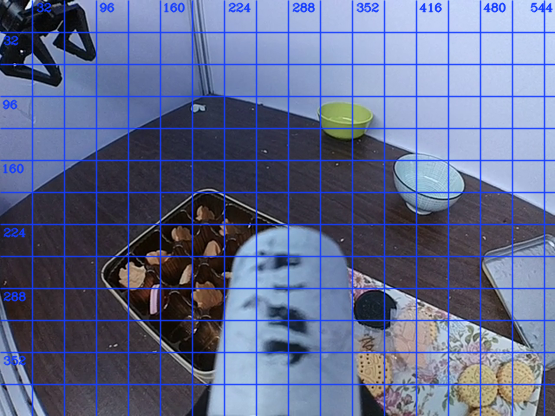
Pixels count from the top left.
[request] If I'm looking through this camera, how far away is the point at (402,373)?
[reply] 23.5 centimeters
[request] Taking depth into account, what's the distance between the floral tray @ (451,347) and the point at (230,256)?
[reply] 26.2 centimeters
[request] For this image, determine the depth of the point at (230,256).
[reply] 31.3 centimeters
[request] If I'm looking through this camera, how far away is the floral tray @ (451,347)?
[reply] 25.2 centimeters
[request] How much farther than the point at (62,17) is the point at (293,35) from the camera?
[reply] 33.8 centimeters
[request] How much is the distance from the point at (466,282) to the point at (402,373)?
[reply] 15.7 centimeters
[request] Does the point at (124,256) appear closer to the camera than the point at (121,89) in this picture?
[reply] yes
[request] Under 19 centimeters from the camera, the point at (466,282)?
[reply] no
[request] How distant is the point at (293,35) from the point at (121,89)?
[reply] 44.9 centimeters
